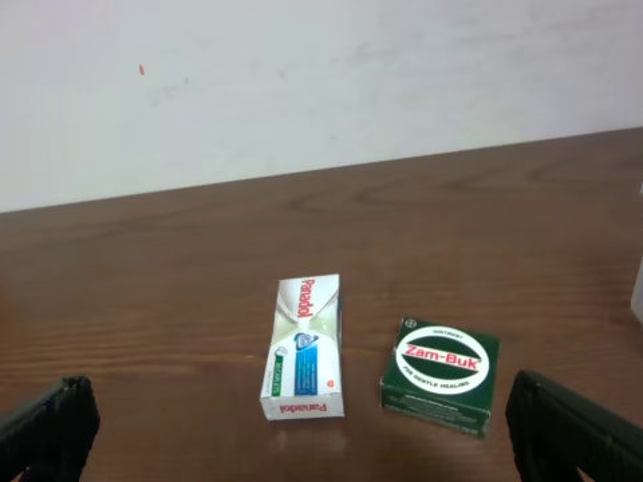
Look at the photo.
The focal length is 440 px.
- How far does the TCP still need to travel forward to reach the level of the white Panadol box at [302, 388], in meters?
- roughly 0.130 meters
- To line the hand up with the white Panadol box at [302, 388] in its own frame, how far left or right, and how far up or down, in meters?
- 0.008 meters to the right; 0.127 meters down
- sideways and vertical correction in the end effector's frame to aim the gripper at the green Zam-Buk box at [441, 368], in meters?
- 0.093 meters to the right; 0.114 meters down
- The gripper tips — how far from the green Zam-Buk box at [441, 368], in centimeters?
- roughly 19.9 centimeters
